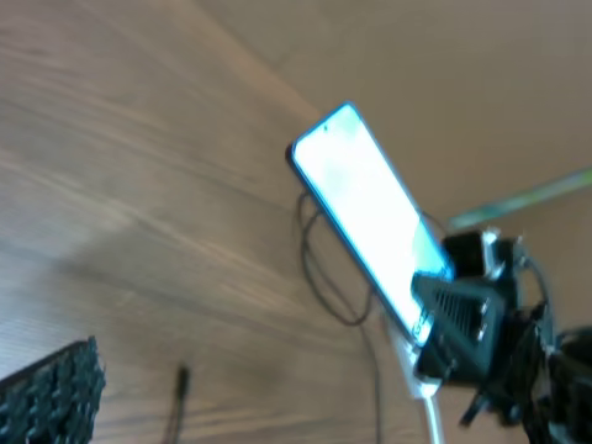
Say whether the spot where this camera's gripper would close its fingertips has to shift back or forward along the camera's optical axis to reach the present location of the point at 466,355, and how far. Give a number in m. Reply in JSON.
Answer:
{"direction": "forward", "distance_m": 0.171}

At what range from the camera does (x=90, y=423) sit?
0.289 ft

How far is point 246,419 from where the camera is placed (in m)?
0.395

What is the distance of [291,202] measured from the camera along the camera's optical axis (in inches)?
22.90

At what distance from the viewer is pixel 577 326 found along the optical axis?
863 millimetres

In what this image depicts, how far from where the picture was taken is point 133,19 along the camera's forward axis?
1.556ft

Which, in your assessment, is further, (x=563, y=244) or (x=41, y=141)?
(x=563, y=244)

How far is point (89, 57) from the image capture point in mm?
407

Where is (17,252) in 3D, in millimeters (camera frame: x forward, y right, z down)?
(298, -208, 23)

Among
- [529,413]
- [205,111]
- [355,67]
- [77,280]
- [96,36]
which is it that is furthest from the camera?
[355,67]

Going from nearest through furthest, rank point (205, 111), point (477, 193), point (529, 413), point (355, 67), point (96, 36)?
point (529, 413) → point (96, 36) → point (205, 111) → point (355, 67) → point (477, 193)

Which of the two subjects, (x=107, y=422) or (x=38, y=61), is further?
(x=38, y=61)

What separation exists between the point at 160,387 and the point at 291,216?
29.4cm

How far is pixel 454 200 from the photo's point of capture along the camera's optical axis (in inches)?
40.88

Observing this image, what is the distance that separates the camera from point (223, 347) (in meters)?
0.405

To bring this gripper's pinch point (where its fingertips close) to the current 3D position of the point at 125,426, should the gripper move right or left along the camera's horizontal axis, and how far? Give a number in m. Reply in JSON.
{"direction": "left", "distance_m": 0.133}

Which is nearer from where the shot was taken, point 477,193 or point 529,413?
point 529,413

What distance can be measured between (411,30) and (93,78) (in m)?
0.477

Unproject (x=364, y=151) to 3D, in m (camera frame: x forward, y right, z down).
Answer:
(0.265, 0.045, -0.047)

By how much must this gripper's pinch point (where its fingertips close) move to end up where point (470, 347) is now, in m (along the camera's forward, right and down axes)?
(0.172, 0.118, 0.050)

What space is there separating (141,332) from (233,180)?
223 millimetres

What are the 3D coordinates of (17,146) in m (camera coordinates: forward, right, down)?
(0.325, -0.227, -0.062)

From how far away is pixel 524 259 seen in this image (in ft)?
1.134

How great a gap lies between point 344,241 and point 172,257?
0.719 feet

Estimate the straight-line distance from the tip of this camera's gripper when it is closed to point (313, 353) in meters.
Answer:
0.429

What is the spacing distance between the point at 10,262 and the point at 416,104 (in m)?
0.688

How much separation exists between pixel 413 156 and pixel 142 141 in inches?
24.88
